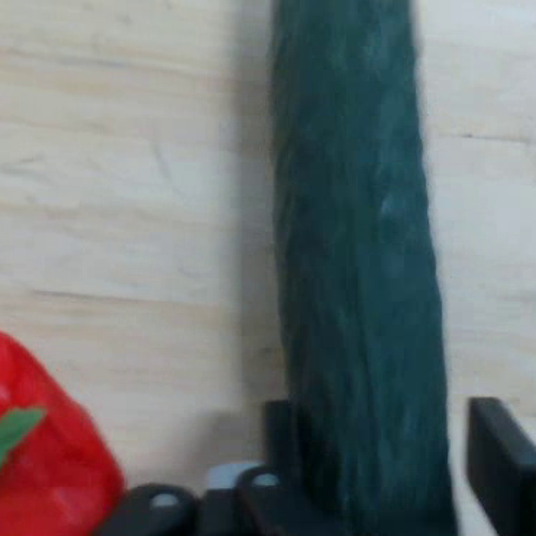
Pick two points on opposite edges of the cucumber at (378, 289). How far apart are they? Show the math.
Real size ~ 3.3 cm
Edge pixels: (278, 298), (437, 284)
Size in the image = sqrt((437 - 278)**2 + (298 - 284)**2) = 160 px
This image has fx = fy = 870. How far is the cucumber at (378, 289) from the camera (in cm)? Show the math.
Distance = focal length * real size / size in the image = 870 * 3.3 / 160 = 17.9 cm
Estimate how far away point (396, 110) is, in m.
0.187
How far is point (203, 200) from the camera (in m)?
0.239
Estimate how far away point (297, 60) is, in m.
0.195
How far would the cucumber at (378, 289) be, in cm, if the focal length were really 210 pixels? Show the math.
Distance = focal length * real size / size in the image = 210 * 3.3 / 160 = 4.3 cm
